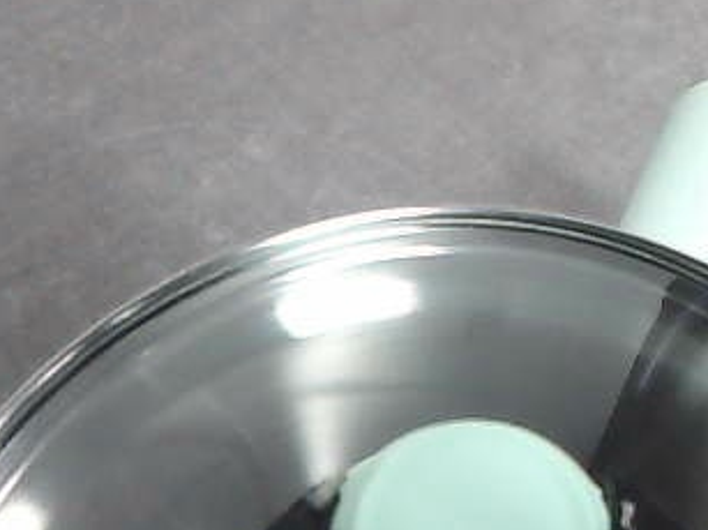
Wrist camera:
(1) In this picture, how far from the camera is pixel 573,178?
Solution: 383 millimetres
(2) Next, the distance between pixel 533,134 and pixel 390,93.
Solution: 60 millimetres
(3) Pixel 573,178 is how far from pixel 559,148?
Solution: 16 millimetres
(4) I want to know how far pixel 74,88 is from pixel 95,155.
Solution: 38 millimetres
